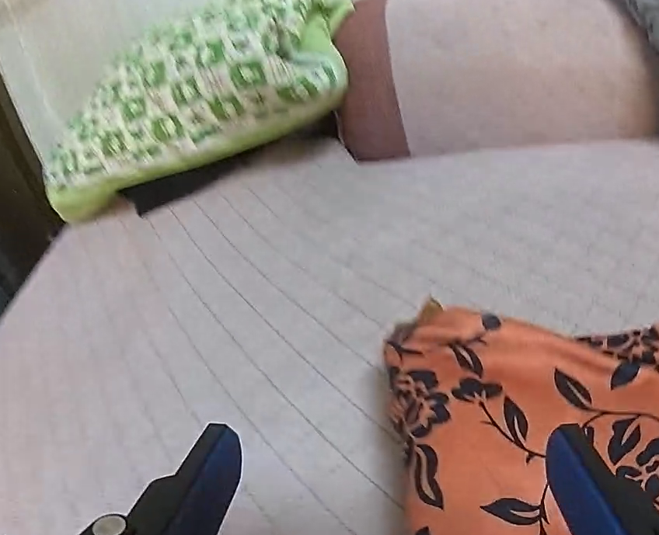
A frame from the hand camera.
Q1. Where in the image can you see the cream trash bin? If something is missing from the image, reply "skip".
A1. skip

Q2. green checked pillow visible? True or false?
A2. true

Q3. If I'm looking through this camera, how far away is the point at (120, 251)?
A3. 25.2 inches

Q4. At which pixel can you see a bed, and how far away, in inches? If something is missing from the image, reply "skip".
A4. (237, 314), 18.2 inches

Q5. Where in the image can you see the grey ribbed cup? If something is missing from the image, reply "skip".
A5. skip

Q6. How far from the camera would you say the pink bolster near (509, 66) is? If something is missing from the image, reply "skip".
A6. 23.5 inches

